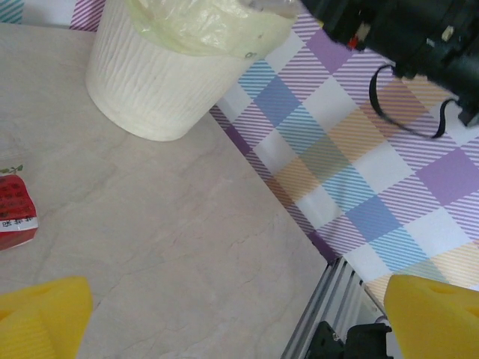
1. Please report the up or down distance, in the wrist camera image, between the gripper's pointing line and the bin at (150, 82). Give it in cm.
Up 1.2 centimeters.
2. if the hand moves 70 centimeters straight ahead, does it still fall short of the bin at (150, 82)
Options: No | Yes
No
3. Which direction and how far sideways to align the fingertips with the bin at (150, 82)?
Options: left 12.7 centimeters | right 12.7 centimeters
left 12.7 centimeters
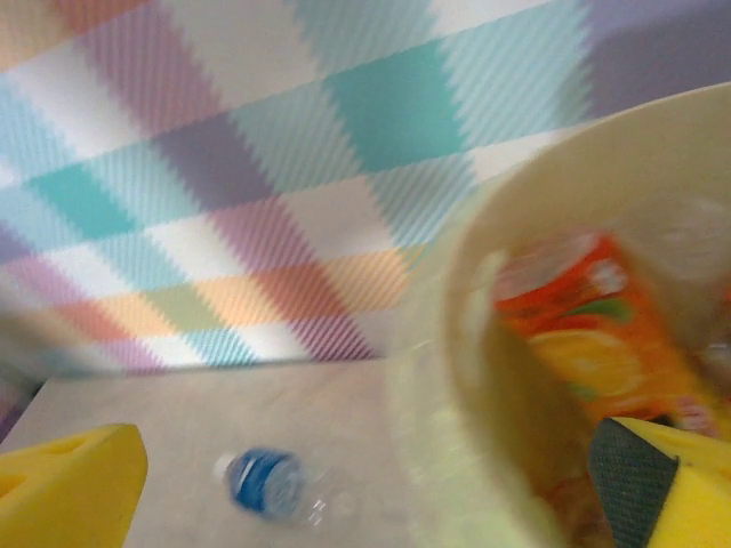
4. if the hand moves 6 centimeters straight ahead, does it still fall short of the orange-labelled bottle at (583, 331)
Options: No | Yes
Yes
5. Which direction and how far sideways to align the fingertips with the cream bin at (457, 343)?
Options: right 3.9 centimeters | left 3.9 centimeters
right 3.9 centimeters
